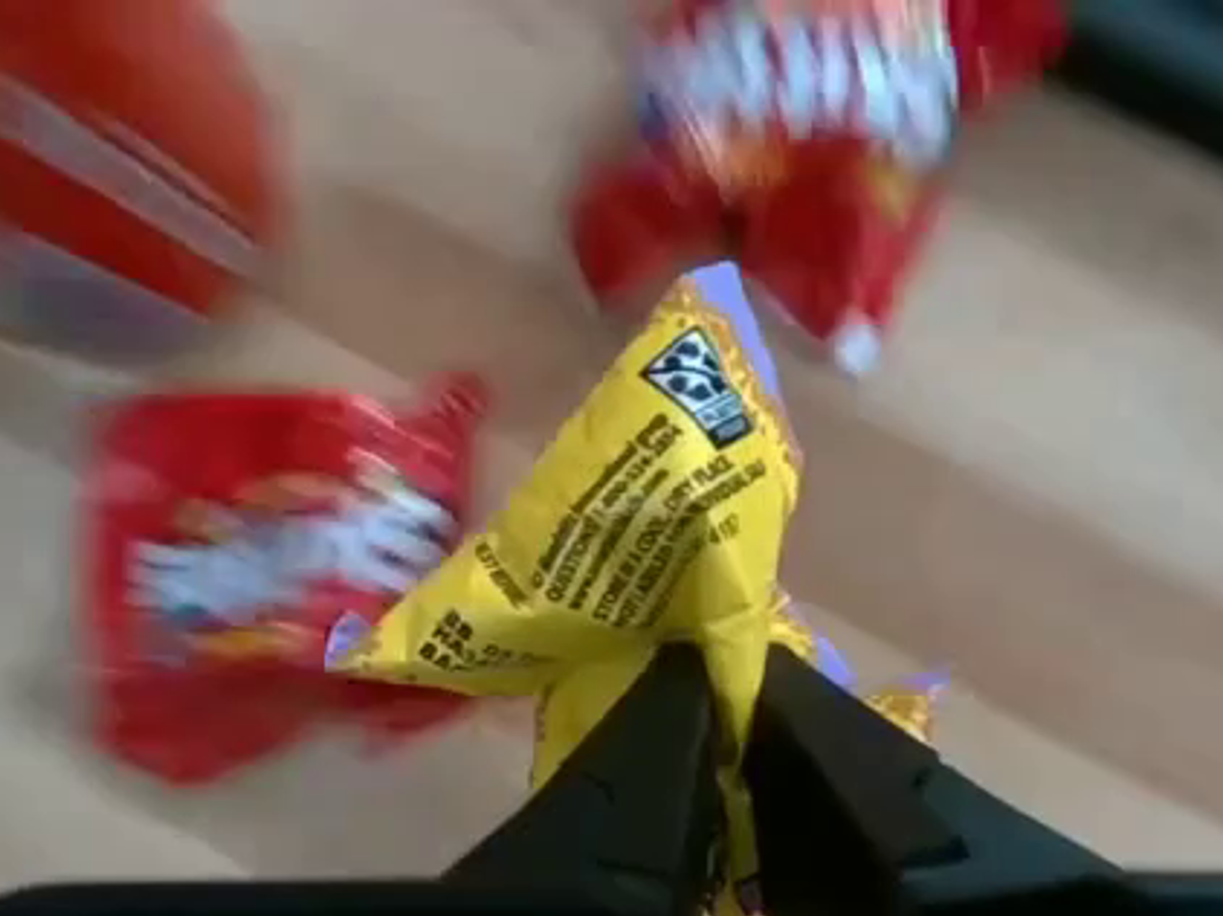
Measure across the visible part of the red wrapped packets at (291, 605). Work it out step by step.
True size: about 5.9 cm
Edges: (279, 388), (299, 738)
Size in pixels = sqrt((299 - 279)^2 + (738 - 388)^2) = 351 px
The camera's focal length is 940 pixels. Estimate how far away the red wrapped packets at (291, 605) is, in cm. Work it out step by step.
Depth = focal length * true size / size in pixels = 940 * 5.9 / 351 = 15.8 cm
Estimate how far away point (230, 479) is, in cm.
15.5
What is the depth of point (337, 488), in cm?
14.9
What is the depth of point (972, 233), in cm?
16.1
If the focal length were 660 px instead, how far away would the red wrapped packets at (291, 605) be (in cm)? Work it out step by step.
Depth = focal length * true size / size in pixels = 660 * 5.9 / 351 = 11.1 cm
